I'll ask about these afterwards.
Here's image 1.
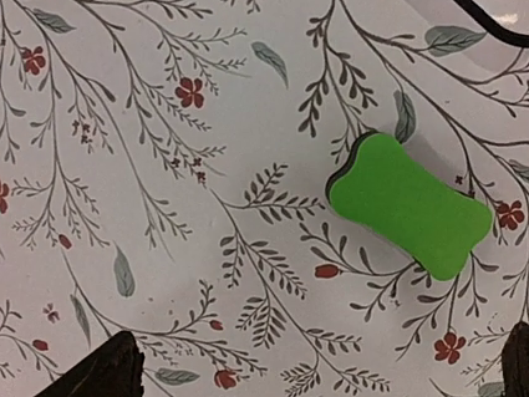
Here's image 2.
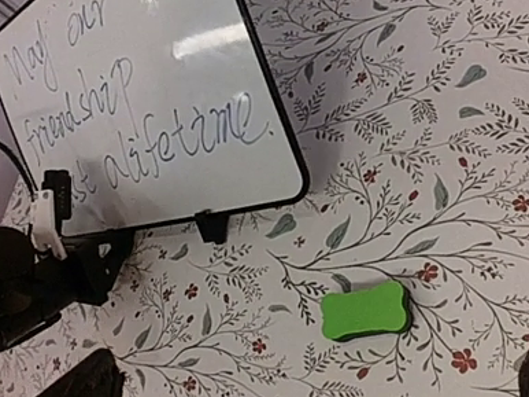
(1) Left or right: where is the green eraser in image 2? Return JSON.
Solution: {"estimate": "right"}
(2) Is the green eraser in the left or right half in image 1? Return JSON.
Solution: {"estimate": "right"}
